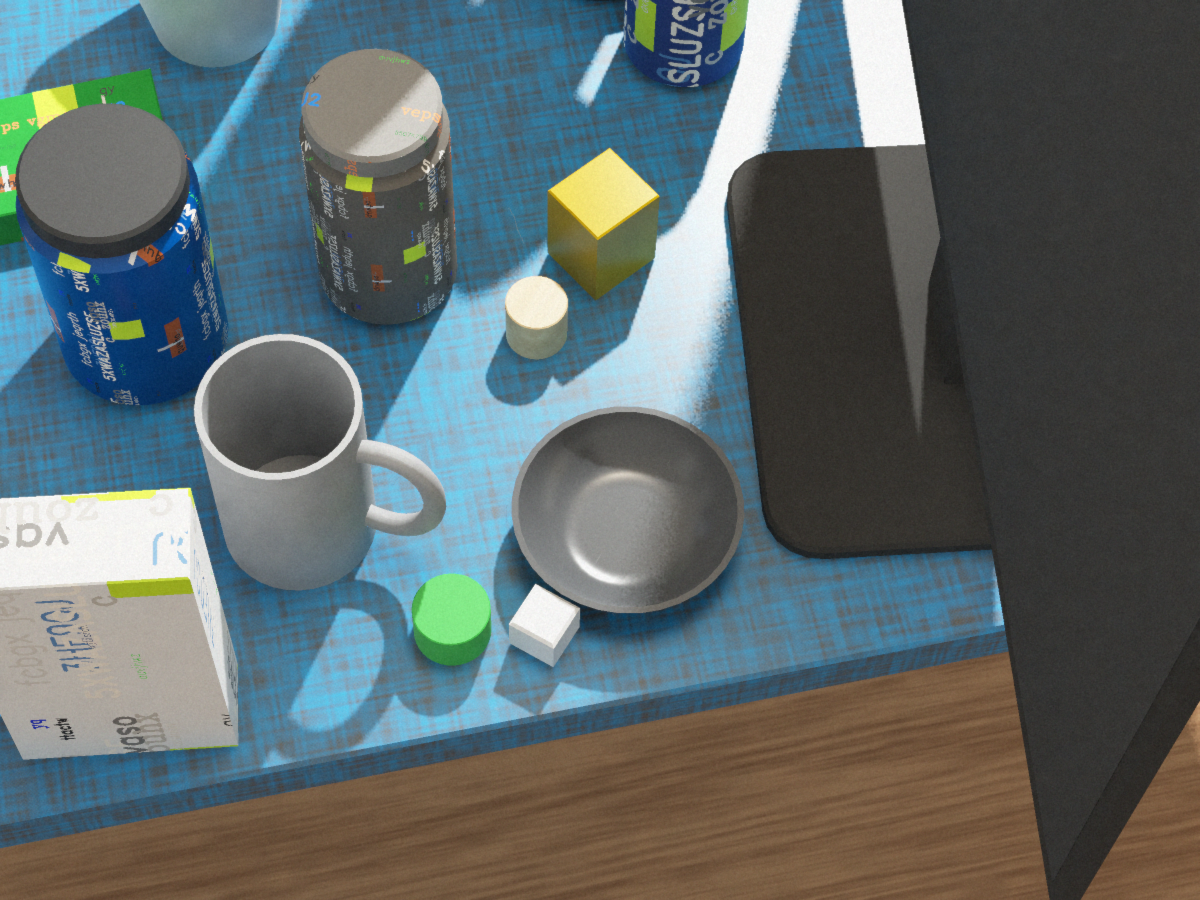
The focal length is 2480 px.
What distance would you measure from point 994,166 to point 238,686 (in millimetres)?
395

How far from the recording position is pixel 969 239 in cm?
102.8

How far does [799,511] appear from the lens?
111.7 centimetres

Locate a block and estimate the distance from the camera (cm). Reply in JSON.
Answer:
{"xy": [602, 223], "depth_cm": 113.7}

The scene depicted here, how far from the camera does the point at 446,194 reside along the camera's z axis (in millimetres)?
1107

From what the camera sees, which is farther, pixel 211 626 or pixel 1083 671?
pixel 211 626

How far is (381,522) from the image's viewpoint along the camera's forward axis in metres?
1.089

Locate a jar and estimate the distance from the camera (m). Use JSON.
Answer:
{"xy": [122, 252], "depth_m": 1.037}

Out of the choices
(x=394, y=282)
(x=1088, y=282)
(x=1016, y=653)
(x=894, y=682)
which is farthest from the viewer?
(x=894, y=682)

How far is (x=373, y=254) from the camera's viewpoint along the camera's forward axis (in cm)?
111.2

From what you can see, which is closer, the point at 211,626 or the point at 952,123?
the point at 211,626

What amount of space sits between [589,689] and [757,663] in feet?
0.247

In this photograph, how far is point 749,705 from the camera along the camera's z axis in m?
1.731

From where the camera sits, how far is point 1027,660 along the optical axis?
0.962 m

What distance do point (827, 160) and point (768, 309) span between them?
0.301 ft

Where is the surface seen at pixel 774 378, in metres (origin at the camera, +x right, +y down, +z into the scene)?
(0.081, -0.033, 1.150)

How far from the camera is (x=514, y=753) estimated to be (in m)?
1.710

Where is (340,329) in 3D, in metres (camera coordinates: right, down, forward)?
(-0.123, -0.057, 1.170)
